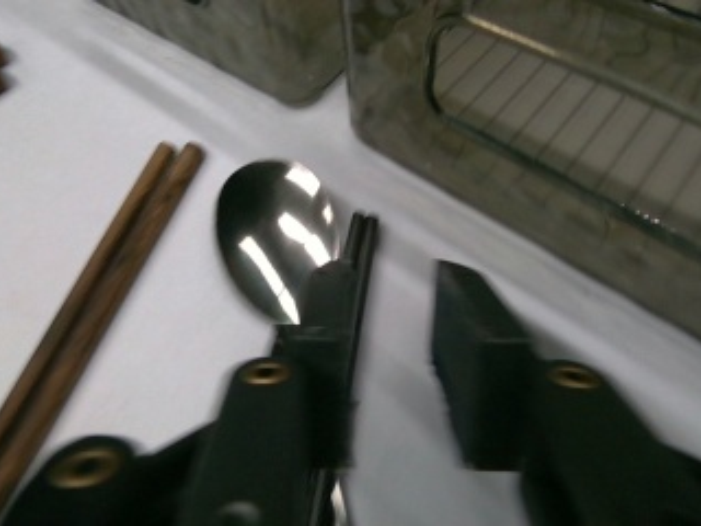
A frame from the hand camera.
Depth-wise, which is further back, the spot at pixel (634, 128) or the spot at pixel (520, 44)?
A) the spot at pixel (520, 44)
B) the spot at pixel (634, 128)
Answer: B) the spot at pixel (634, 128)
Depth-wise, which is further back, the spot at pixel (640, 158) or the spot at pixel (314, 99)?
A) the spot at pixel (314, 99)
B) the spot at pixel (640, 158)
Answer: A) the spot at pixel (314, 99)
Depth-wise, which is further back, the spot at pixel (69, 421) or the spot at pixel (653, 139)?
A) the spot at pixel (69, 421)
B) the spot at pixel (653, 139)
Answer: B) the spot at pixel (653, 139)
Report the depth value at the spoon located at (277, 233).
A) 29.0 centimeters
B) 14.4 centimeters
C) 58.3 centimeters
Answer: B) 14.4 centimeters
